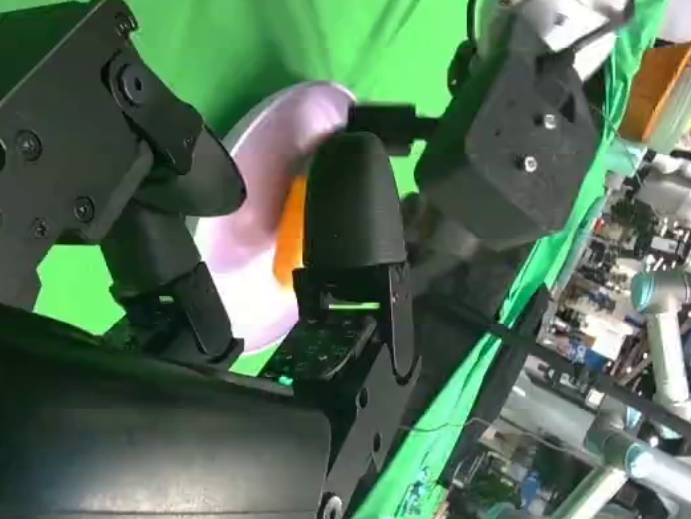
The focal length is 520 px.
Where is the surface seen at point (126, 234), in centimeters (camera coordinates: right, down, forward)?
(-5.4, -0.6, 12.7)

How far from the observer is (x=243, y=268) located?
0.348 metres

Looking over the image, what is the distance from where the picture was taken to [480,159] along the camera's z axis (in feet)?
0.625

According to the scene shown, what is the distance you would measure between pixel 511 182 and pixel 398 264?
0.100 metres

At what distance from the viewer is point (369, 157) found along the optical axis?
0.120 m

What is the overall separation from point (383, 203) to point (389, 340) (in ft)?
0.102

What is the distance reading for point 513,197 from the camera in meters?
0.197

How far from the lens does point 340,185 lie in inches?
4.67

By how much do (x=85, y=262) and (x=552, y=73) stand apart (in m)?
0.234

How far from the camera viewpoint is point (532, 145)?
20.3 cm

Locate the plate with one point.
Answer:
(257, 217)

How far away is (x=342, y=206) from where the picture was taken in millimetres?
117

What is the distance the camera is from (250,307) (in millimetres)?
365

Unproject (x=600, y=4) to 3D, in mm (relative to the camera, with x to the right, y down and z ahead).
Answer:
(110, -110, 231)
